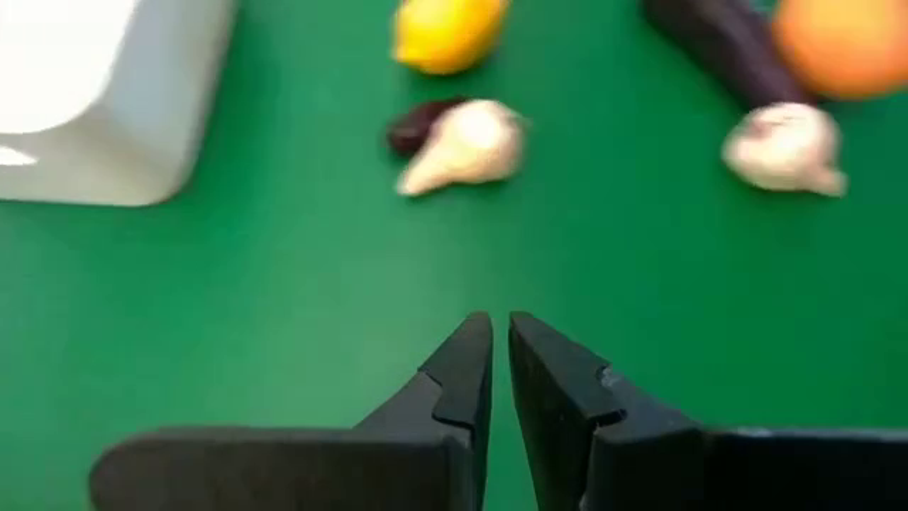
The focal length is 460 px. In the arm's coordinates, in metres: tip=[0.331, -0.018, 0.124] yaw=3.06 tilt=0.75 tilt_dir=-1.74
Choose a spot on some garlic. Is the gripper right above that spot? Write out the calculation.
Garlic: at (781, 151)
Where the gripper would land: (460, 396)
Error right in the picture ~ 0.164 m
Error up in the picture ~ 0.117 m
Picture right, in the arm's axes = (cos(yaw), sin(yaw)) = (cos(3.06), sin(3.06)) = (-0.997, 0.082)
Picture up, in the arm's axes = (-sin(yaw), cos(yaw)) = (-0.082, -0.997)
Move = error right * picture right + error up * picture up = 0.164 * (-0.997, 0.082) + 0.117 * (-0.082, -0.997) = (-0.173, -0.103) m
Goal = tip + move = (0.331, -0.018) + (-0.173, -0.103) = (0.158, -0.121) m
Distance to move = sqrt((-0.173)**2 + (-0.103)**2) = 0.201 m
Lined up (within 0.02 m)? 0.201 >= 0.02, so no
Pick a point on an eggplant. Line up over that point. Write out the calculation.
Eggplant: at (407, 132)
Where the gripper would land: (460, 396)
Error right in the picture ~ -0.029 m
Error up in the picture ~ 0.138 m
Picture right, in the arm's axes = (cos(yaw), sin(yaw)) = (cos(3.06), sin(3.06)) = (-0.997, 0.082)
Picture up, in the arm's axes = (-sin(yaw), cos(yaw)) = (-0.082, -0.997)
Move = error right * picture right + error up * picture up = -0.029 * (-0.997, 0.082) + 0.138 * (-0.082, -0.997) = (0.018, -0.140) m
Goal = tip + move = (0.331, -0.018) + (0.018, -0.140) = (0.349, -0.158) m
Distance to move = sqrt(0.018**2 + (-0.140)**2) = 0.141 m
Already lined up (within 0.02 m)? 0.141 >= 0.02, so no
